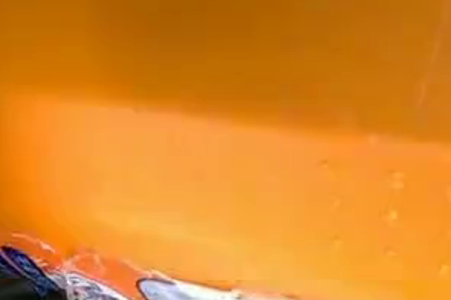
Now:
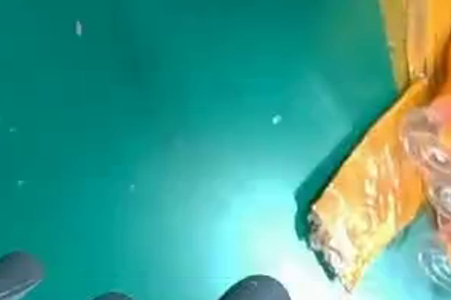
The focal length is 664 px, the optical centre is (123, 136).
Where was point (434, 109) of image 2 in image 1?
hidden
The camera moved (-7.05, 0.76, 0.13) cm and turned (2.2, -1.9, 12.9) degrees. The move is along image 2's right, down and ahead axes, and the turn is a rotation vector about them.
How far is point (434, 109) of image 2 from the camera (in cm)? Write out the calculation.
Same point in image 1: hidden, so can't triangulate
Estimated depth ≈ 43.6 cm
